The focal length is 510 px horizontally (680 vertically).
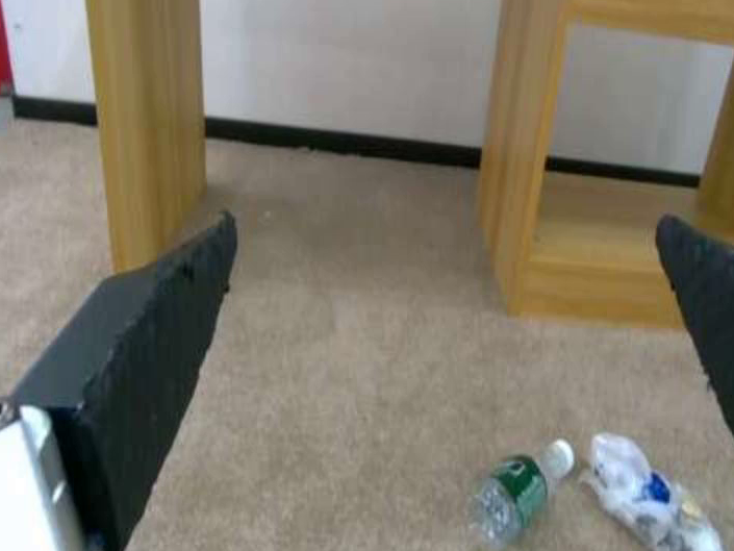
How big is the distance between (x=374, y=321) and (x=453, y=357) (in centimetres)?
14.3

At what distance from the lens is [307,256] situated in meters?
0.986

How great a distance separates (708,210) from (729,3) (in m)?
0.492

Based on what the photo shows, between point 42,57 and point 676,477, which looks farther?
point 42,57

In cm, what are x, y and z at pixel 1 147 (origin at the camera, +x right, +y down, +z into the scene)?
(-86.2, -23.0, 124.5)

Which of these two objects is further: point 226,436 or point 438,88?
point 438,88

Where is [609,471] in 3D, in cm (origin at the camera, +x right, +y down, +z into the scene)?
(28.2, 17.1, 57.1)

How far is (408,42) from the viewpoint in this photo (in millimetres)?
1305

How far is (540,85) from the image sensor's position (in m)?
0.767

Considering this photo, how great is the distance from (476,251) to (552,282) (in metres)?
0.217

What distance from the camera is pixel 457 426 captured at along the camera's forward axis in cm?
68.5

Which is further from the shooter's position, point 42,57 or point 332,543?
point 42,57

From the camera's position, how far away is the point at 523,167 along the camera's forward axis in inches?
33.04

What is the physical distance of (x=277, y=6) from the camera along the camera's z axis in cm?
128.7

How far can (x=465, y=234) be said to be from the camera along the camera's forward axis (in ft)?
3.594

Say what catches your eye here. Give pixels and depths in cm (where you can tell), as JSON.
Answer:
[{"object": "wooden stool", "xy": [679, 121], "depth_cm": 132.5}, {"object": "clear bottle", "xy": [516, 491]}]

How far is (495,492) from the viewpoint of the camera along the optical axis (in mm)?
550

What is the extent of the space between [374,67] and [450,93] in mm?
213
